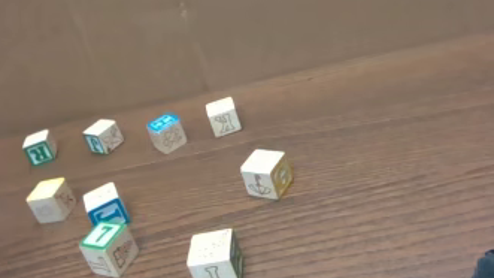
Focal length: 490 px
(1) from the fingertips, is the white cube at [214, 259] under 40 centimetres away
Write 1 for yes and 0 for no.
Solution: 1
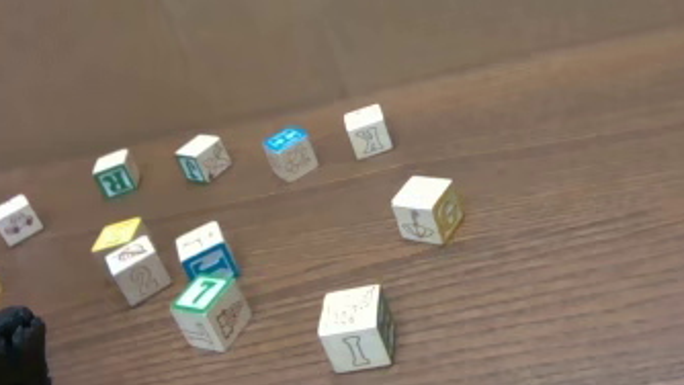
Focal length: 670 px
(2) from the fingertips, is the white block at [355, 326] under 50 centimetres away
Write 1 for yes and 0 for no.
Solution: 1
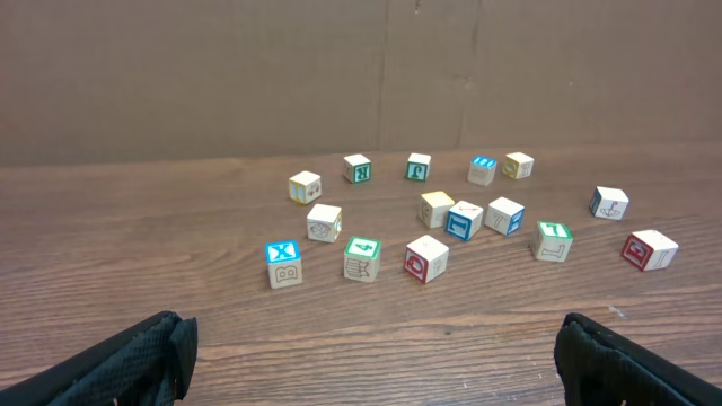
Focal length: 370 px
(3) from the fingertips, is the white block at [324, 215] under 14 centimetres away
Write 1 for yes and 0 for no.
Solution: 0
